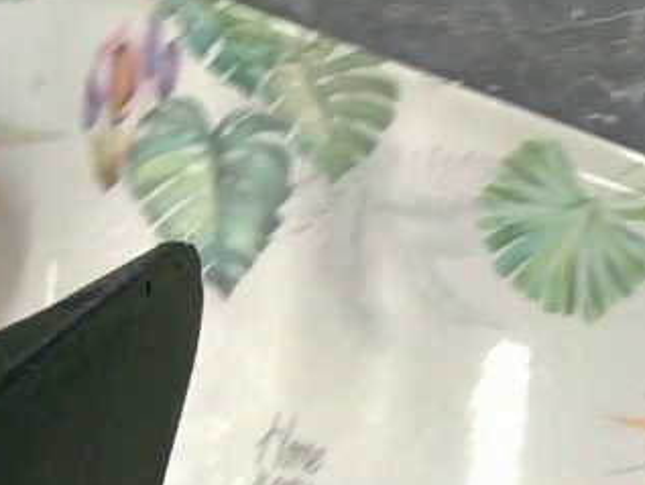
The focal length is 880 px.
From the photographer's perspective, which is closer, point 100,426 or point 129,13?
point 100,426

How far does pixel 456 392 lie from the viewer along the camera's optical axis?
0.317 m

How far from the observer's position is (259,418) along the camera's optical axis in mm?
316

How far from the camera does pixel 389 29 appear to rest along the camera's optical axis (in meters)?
0.325

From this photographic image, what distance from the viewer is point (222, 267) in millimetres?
317

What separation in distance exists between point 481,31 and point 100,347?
244 mm

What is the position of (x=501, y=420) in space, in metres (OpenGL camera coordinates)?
(0.065, -0.064, -0.317)

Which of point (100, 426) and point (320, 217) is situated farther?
point (320, 217)

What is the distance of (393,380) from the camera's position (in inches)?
12.47

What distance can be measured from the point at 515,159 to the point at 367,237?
6.2 centimetres

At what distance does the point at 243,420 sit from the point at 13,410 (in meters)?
0.225

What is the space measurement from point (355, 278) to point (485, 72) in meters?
0.091

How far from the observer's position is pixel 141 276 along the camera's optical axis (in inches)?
5.23

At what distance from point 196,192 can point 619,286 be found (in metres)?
0.157

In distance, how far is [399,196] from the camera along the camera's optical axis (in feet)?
1.042

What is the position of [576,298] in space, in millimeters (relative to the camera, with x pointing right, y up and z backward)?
(94, -21, -318)

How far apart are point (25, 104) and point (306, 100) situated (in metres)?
0.096

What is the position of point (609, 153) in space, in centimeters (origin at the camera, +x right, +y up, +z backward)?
(10.4, 3.2, -30.8)

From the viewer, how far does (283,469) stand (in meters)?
0.316

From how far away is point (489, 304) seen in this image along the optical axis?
12.50 inches

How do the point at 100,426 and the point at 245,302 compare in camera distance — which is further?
the point at 245,302
